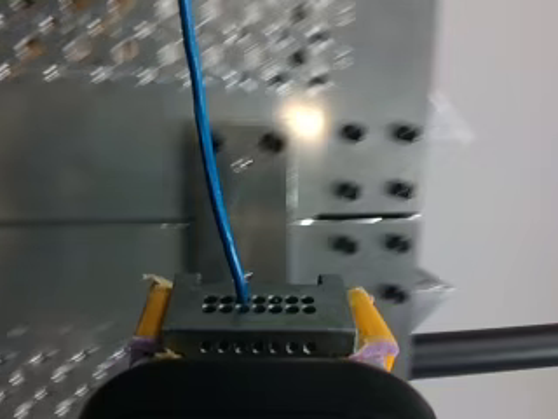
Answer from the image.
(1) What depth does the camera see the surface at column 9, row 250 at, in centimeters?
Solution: The camera is 23.9 centimeters from the surface at column 9, row 250.
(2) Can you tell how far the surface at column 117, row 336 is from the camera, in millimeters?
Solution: The surface at column 117, row 336 sits about 262 millimeters away.
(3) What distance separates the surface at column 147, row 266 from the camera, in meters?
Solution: 0.257 meters, roughly.
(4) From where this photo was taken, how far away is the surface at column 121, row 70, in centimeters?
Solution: That's 23.5 centimeters.
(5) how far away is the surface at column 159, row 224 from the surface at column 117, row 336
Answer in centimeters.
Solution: It comes to 6.2 centimeters.
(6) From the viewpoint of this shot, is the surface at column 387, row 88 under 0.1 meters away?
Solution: No.
